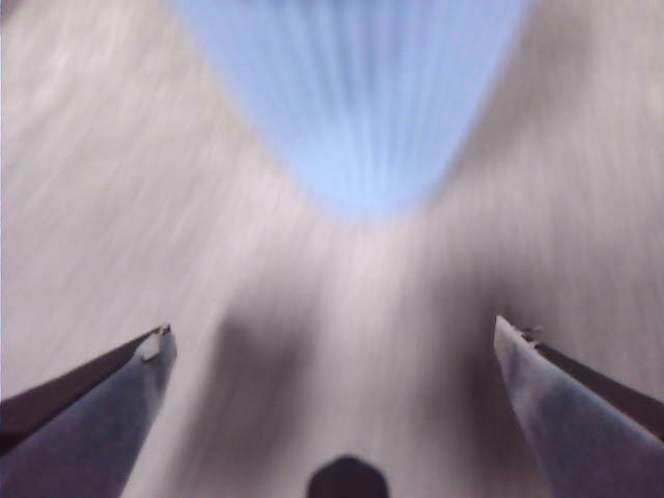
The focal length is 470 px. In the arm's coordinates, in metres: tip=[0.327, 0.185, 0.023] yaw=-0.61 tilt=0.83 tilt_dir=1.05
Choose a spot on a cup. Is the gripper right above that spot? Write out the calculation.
Cup: pixel (358, 99)
Where the gripper would land: (343, 348)
Offset right in the picture: about 0.009 m
Offset up in the picture: about 0.028 m
Picture right, in the arm's axes = (cos(yaw), sin(yaw)) = (cos(-0.61), sin(-0.61)) = (0.820, -0.573)
Picture up, in the arm's axes = (-sin(yaw), cos(yaw)) = (0.573, 0.820)
Move = offset right * picture right + offset up * picture up = 0.009 * (0.820, -0.573) + 0.028 * (0.573, 0.820) = (0.023, 0.018) m
Goal = tip + move = (0.327, 0.185) + (0.023, 0.018) = (0.350, 0.203) m
Distance to move = sqrt(0.023^2 + 0.018^2) = 0.029 m
Lined up (within 0.02 m)? 0.029 >= 0.02, so no
